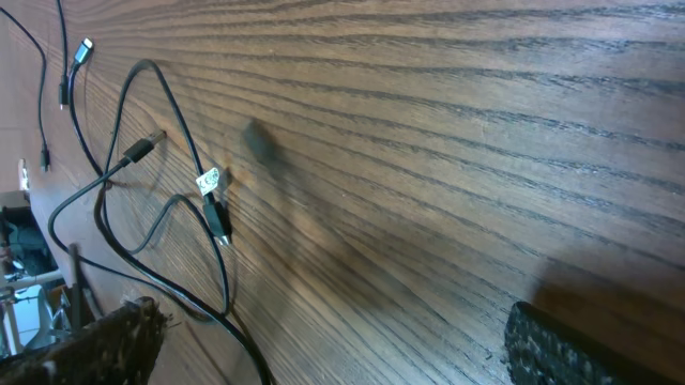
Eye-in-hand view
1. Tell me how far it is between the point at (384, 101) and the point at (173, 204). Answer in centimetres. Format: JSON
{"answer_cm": 20.3}
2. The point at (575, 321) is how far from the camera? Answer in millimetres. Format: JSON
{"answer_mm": 96}
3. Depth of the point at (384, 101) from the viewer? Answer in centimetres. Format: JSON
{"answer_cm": 12.8}
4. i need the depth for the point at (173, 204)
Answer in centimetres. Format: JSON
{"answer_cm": 26.4}
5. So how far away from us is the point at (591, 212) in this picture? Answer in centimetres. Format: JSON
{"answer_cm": 9.0}
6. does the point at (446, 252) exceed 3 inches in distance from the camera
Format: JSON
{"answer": true}
